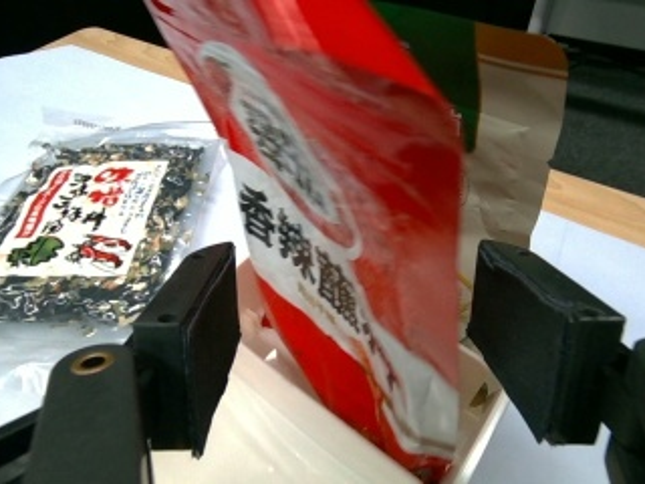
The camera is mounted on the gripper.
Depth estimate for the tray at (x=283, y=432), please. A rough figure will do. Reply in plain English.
Measured from the camera, the tray at (x=283, y=432) is 22 centimetres away.
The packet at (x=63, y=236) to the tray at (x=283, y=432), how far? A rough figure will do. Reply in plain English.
The segment joining the packet at (x=63, y=236) and the tray at (x=283, y=432) has a length of 21 centimetres.
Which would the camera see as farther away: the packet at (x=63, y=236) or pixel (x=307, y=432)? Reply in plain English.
Given the packet at (x=63, y=236) and pixel (x=307, y=432), the farther one from the lens is the packet at (x=63, y=236).
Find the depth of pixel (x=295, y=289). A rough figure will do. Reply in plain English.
Pixel (x=295, y=289) has a depth from the camera of 17 centimetres.
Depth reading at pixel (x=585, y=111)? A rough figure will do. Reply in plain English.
From the viewpoint of this photo, pixel (x=585, y=111) is 152 centimetres away.
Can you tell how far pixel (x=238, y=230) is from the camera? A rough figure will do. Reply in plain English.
The depth of pixel (x=238, y=230) is 32 centimetres.
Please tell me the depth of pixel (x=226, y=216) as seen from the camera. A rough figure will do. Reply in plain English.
Pixel (x=226, y=216) lies at roughly 34 centimetres from the camera.
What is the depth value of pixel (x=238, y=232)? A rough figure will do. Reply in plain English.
Looking through the camera, pixel (x=238, y=232) is about 32 centimetres away.
